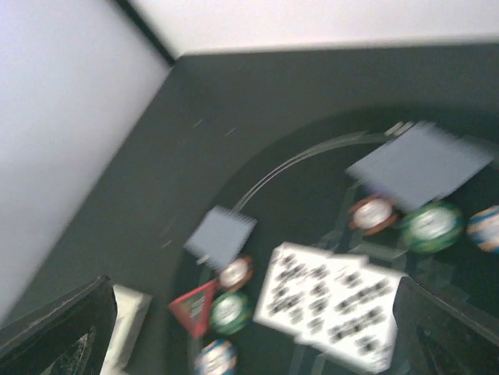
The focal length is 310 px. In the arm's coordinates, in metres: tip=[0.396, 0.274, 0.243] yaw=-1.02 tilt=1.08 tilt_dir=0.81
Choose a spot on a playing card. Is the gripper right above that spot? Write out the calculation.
Playing card: at (357, 335)
Going straight down, the gripper lands at: (367, 350)
Offset right in the image ≈ -0.006 m
Offset up in the image ≈ 0.013 m
Image right, in the arm's axes = (cos(yaw), sin(yaw)) = (cos(-1.02), sin(-1.02)) = (0.523, -0.852)
Image up, in the arm's axes = (-sin(yaw), cos(yaw)) = (0.852, 0.523)
Move = offset right * image right + offset up * image up = -0.006 * (0.523, -0.852) + 0.013 * (0.852, 0.523) = (0.008, 0.012) m
Target = tip + move = (0.396, 0.274) + (0.008, 0.012) = (0.404, 0.286) m
Length of the move = sqrt(0.008^2 + 0.012^2) = 0.014 m
Lined up (within 0.02 m)? 0.014 < 0.02, so yes
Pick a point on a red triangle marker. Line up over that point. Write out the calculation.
Red triangle marker: at (191, 306)
Going straight down, the gripper lands at: (367, 350)
Offset right in the image ≈ -0.192 m
Offset up in the image ≈ 0.053 m
Image right, in the arm's axes = (cos(yaw), sin(yaw)) = (cos(-1.02), sin(-1.02)) = (0.523, -0.852)
Image up, in the arm's axes = (-sin(yaw), cos(yaw)) = (0.852, 0.523)
Move = offset right * image right + offset up * image up = -0.192 * (0.523, -0.852) + 0.053 * (0.852, 0.523) = (-0.055, 0.191) m
Target = tip + move = (0.396, 0.274) + (-0.055, 0.191) = (0.341, 0.465) m
Length of the move = sqrt((-0.055)^2 + 0.191^2) = 0.199 m
Lined up already (within 0.02 m)? 0.199 >= 0.02, so no
